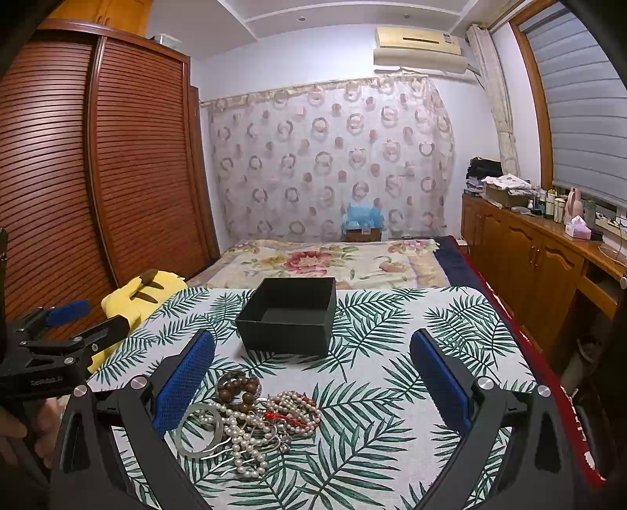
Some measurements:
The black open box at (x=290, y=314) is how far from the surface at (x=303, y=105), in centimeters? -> Straight line: 209.2 cm.
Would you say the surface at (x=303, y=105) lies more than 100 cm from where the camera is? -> Yep.
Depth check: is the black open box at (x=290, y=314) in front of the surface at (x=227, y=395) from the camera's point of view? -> Nope.
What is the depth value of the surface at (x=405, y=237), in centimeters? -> The surface at (x=405, y=237) sits about 213.7 cm away.
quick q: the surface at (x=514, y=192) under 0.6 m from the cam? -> Nope.
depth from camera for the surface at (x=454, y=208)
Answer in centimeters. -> 196.6 cm, roughly.
